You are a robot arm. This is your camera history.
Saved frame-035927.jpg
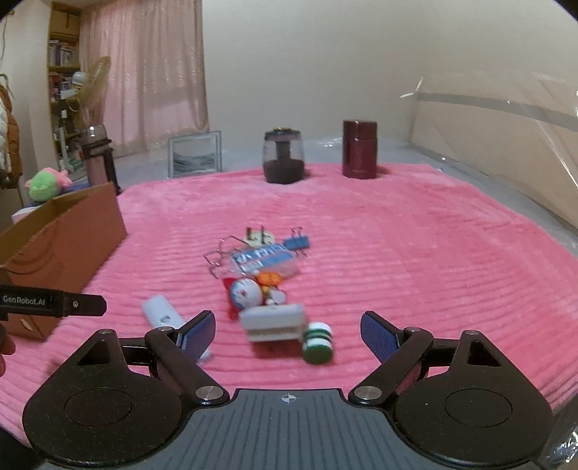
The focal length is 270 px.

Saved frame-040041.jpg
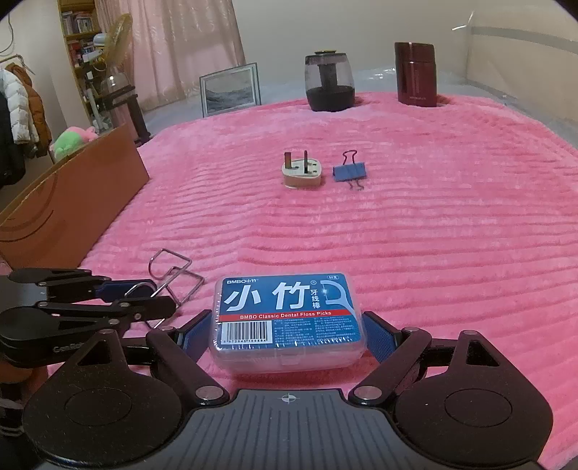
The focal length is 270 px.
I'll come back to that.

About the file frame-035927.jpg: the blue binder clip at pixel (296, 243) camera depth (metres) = 0.441
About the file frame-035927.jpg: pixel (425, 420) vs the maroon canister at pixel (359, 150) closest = pixel (425, 420)
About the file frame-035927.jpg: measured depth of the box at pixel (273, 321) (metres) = 0.247
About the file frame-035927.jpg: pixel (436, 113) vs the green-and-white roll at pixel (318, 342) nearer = green-and-white roll at pixel (318, 342)
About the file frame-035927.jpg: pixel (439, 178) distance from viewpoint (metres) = 0.765
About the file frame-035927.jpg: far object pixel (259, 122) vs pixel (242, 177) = pixel (259, 122)
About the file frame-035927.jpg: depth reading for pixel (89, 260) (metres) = 0.391
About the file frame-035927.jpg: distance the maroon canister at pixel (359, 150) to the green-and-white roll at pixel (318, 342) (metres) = 0.661
